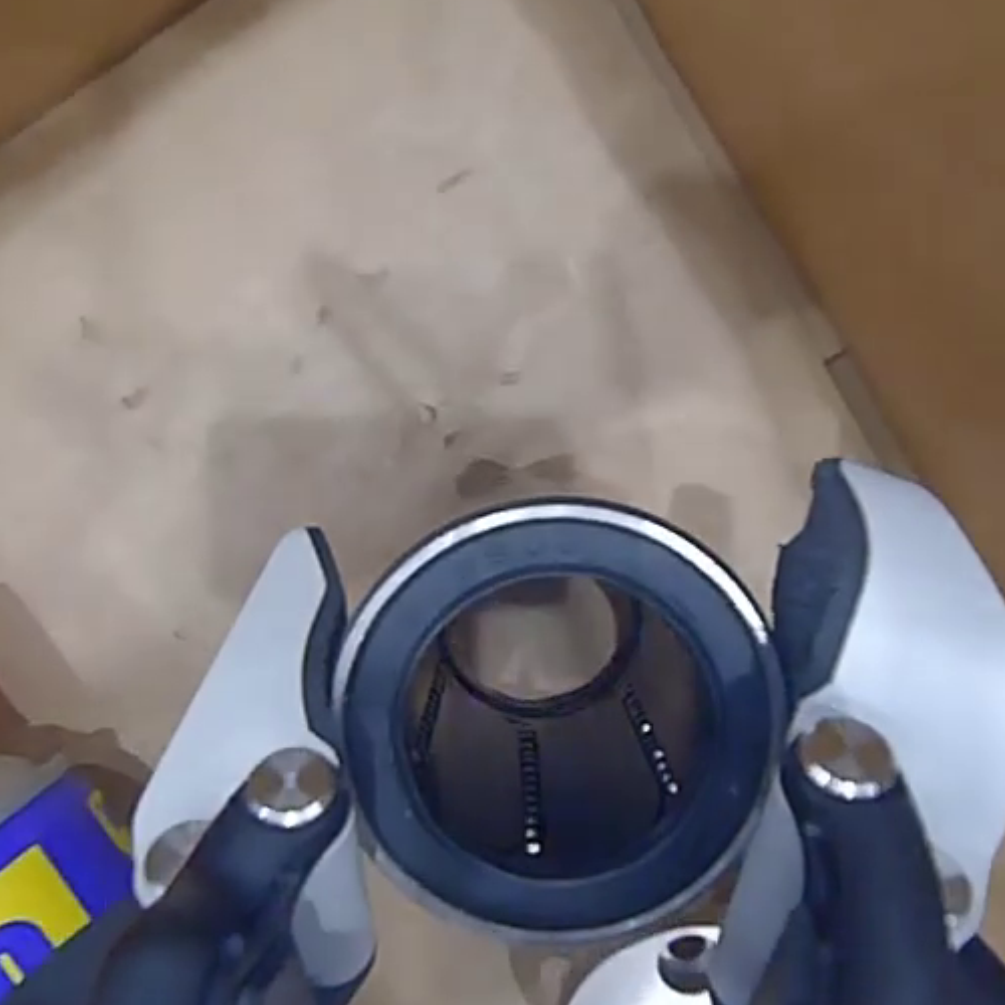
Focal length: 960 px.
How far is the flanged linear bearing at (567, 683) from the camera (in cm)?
10.3
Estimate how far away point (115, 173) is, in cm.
16.8
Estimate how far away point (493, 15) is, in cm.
16.2
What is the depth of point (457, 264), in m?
0.170
